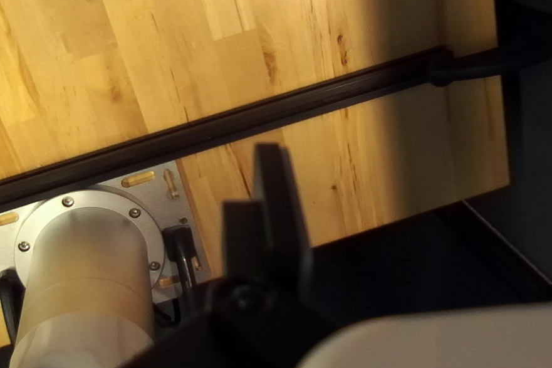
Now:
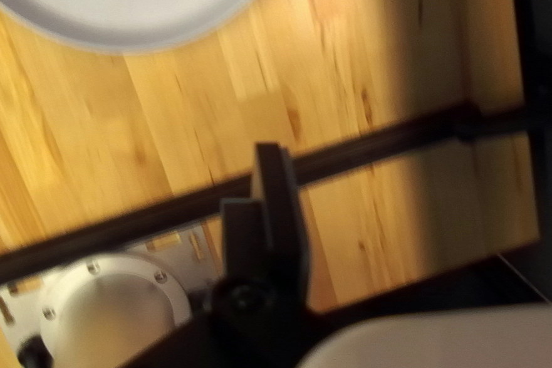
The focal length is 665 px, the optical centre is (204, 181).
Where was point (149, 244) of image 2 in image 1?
[123, 180]
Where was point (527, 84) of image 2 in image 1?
[501, 31]
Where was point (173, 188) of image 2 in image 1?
[149, 126]
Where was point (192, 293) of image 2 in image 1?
[166, 231]
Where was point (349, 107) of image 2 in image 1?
[324, 50]
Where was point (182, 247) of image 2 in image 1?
[156, 184]
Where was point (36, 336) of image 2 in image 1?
[11, 269]
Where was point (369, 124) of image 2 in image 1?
[344, 67]
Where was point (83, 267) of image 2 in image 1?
[58, 201]
